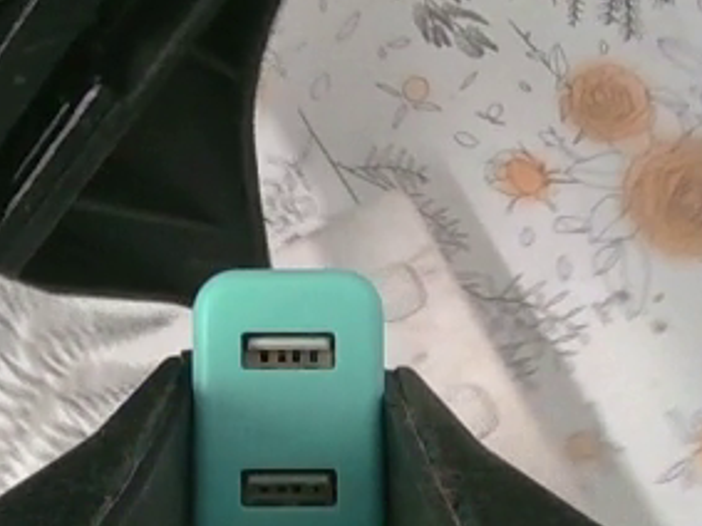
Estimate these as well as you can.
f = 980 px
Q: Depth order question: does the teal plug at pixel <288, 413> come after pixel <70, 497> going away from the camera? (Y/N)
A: Y
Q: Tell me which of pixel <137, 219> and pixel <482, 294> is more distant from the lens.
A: pixel <482, 294>
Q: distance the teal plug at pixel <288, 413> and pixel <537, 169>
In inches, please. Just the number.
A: 8.8
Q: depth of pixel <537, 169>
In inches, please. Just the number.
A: 13.1
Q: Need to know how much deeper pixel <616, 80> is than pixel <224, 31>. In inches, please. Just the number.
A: 5.8
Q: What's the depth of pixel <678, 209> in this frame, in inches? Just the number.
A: 12.8
